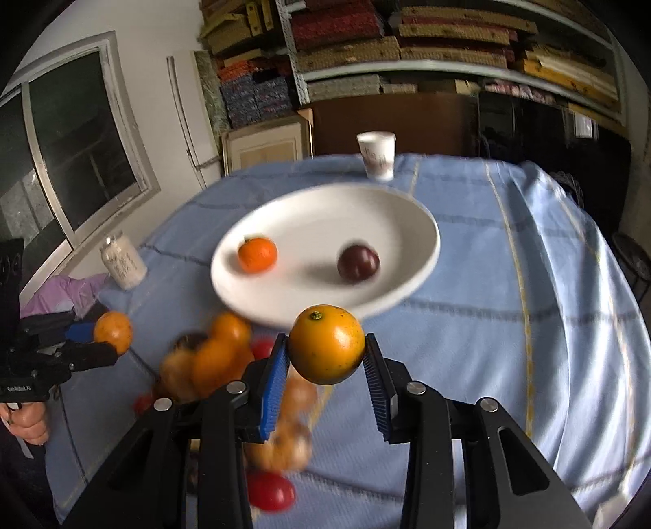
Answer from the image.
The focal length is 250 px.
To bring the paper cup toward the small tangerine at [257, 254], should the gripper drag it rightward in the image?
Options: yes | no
no
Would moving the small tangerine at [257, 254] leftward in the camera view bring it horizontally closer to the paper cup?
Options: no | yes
no
